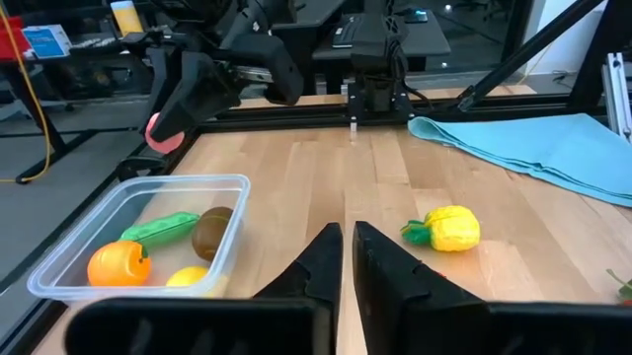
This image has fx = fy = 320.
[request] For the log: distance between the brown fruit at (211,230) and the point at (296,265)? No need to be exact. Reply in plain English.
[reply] Just about 11 in.
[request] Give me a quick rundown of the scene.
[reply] A wooden tabletop has a clear plastic container of toy produce on the left and a yellow toy with a green top sitting out on the right. A blue cloth lies toward the back right, and a second black robot arm is at the back left. Black gripper fingers show at the bottom edge, and there's a dim workspace in the background.
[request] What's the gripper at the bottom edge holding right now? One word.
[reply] Nothing
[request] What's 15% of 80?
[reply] 12
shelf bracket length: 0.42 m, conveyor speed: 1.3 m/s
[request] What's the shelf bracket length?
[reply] 0.42 m
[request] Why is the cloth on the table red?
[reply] It isn't, the cloth is light blue.
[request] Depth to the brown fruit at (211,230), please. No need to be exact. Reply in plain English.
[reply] Looks like 13 in.
